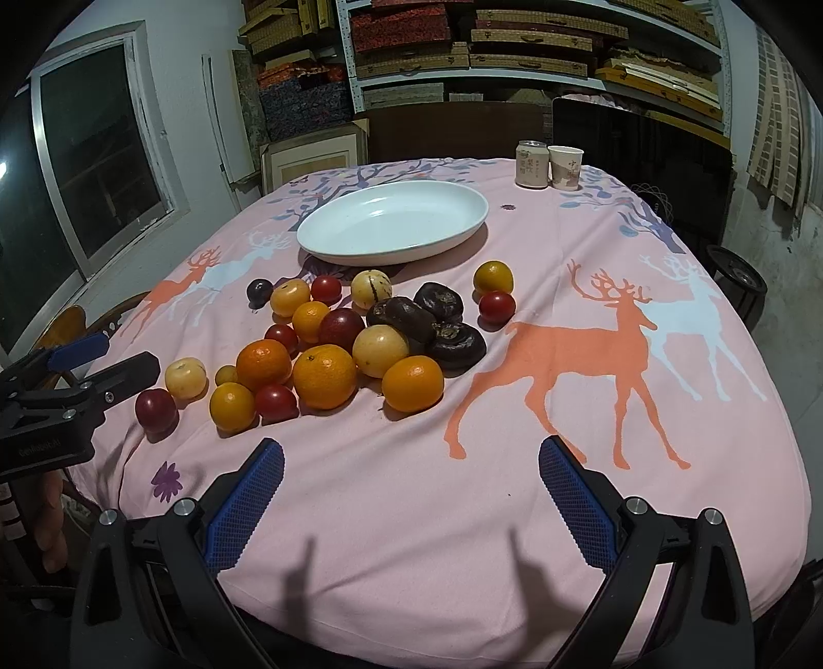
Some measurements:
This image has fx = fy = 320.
Prompt: Wider than 2 cm? I mean the orange fruit near [324, 374]. (Y/N)
Response: Y.

Prompt: Quick one: the white oval dish or the red fruit near [155, 409], which is farther out from the camera?
Response: The white oval dish is the farther one.

